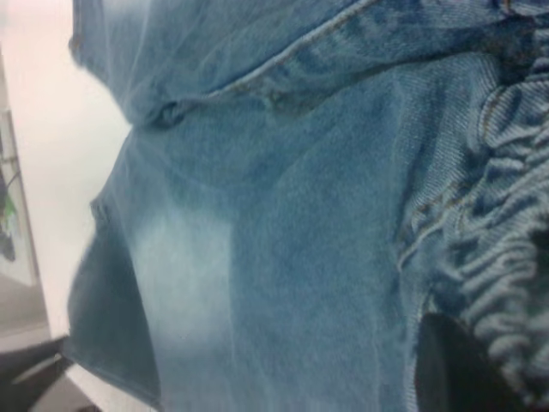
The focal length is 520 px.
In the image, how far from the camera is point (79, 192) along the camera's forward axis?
0.623 metres

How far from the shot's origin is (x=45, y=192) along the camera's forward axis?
2.469ft

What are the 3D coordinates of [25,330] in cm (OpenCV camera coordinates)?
(-122.3, 60.0, 263.1)

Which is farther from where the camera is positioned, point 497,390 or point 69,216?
point 69,216

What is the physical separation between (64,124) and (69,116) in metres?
0.023

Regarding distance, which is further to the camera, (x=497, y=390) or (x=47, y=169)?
(x=47, y=169)

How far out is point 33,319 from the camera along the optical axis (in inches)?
105.40

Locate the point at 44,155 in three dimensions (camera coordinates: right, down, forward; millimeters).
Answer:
(-311, -76, 723)

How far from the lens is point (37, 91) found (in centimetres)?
69.4

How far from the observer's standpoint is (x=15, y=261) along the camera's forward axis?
177.9 centimetres

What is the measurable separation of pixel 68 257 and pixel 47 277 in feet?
0.480

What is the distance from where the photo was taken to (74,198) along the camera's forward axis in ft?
2.110

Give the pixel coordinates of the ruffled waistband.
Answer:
(505,257)

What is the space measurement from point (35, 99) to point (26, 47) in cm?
7.1

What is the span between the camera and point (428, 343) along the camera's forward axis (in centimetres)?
11.0

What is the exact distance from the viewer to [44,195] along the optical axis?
2.493 feet

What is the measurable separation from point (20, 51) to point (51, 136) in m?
0.156
